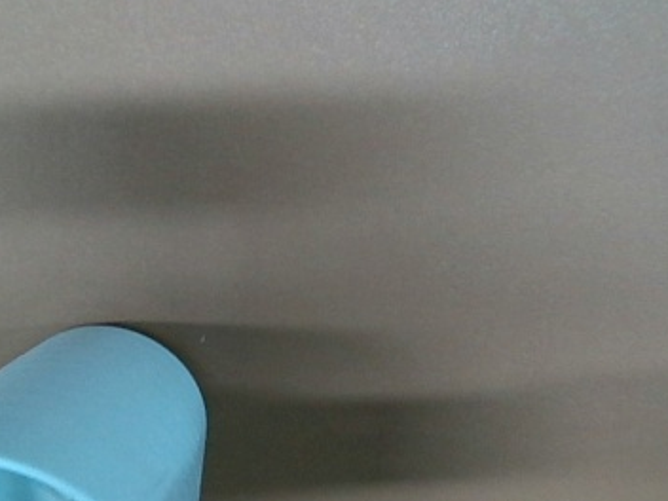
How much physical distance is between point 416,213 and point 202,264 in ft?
0.195

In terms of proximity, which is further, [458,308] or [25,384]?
[458,308]

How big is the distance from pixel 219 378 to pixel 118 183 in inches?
2.44

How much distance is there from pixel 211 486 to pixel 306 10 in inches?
5.55

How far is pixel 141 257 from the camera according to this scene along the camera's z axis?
200 mm

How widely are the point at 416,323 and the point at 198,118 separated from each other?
8.0cm

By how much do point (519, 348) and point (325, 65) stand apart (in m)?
0.094

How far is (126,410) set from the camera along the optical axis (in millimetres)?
173

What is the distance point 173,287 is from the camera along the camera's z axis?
0.203m

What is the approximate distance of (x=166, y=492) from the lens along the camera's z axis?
16.2cm

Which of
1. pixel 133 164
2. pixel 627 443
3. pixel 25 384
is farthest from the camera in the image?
pixel 627 443

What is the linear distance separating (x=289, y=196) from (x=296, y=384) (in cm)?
5.5

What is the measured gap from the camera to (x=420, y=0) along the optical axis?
178 millimetres

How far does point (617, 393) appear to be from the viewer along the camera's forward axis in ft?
0.685

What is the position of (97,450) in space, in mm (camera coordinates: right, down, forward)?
(-50, 42, 153)

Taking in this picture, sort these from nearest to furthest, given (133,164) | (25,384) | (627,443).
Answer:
1. (25,384)
2. (133,164)
3. (627,443)

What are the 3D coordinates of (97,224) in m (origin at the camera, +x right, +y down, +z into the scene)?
(-0.064, -0.007, 0.198)

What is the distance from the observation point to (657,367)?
0.675 feet

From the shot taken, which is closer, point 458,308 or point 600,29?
point 600,29

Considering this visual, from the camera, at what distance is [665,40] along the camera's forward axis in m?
0.179

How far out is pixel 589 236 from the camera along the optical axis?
19.5 cm

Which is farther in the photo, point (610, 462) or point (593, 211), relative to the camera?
point (610, 462)

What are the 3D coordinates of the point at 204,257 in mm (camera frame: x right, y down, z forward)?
(-35, 2, 200)
